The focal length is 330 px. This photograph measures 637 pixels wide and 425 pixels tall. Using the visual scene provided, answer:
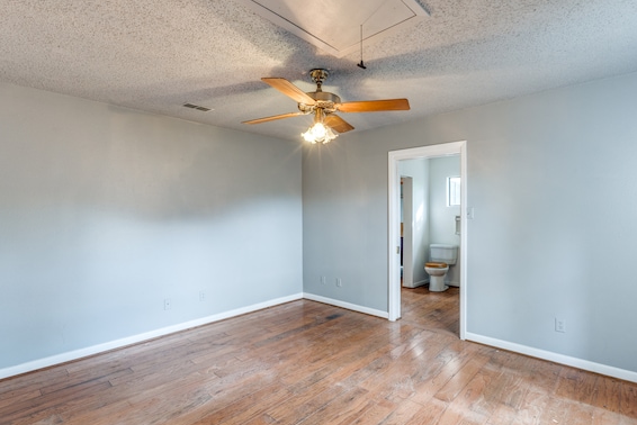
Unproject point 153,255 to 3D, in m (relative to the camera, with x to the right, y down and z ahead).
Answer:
(-1.85, 0.49, 3.77)

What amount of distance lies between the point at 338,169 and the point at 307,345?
2494mm

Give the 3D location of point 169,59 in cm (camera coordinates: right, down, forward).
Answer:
(-107, -111, 244)

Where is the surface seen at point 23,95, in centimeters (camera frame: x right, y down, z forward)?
(-258, -102, 301)

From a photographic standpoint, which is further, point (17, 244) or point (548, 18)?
point (17, 244)

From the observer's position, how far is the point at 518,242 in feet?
10.3

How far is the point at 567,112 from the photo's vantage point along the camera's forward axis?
112 inches

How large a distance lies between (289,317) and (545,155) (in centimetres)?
346

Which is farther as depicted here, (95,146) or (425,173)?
(425,173)

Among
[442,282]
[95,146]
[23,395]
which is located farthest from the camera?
[442,282]

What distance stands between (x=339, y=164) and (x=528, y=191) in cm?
248

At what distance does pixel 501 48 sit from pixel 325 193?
311 cm

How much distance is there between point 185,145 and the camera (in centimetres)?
405

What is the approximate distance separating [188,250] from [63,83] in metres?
2.01

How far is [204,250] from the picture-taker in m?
4.20

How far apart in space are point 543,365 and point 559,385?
0.34 metres

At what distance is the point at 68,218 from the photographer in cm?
323

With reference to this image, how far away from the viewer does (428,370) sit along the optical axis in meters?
2.82

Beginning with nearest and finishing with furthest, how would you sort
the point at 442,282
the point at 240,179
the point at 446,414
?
the point at 446,414 → the point at 240,179 → the point at 442,282

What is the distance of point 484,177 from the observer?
3.37 m

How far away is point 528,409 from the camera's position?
2218 millimetres

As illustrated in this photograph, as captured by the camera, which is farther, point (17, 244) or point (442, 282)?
point (442, 282)

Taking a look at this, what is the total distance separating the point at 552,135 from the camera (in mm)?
2942
